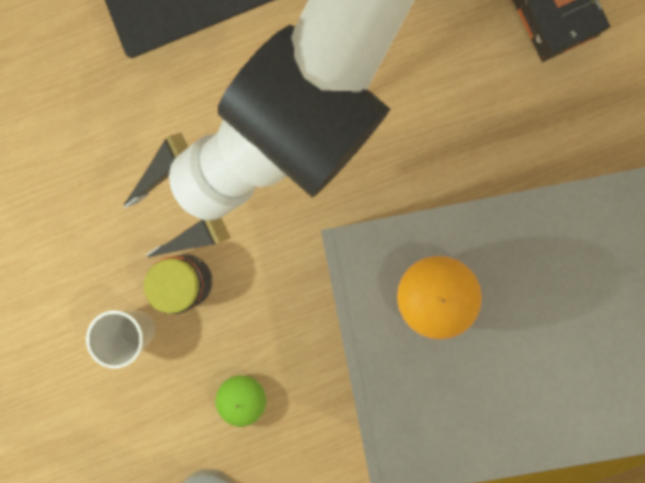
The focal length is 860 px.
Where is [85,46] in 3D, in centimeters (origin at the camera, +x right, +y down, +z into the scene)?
(-31.9, -26.3, 114.0)

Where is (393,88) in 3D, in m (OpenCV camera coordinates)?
(0.093, -0.201, 1.124)

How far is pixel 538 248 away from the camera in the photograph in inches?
33.32

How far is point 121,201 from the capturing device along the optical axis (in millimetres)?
1142

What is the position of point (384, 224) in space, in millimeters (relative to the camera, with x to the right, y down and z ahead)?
(61, -17, 852)

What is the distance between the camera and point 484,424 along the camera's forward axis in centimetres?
85.2

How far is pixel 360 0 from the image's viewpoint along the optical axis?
59.3 cm

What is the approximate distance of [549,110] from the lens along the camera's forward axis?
111.5 cm

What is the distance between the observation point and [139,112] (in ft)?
3.736

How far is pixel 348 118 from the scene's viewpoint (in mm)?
613

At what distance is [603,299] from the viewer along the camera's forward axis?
844 millimetres

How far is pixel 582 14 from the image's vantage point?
3.441 ft
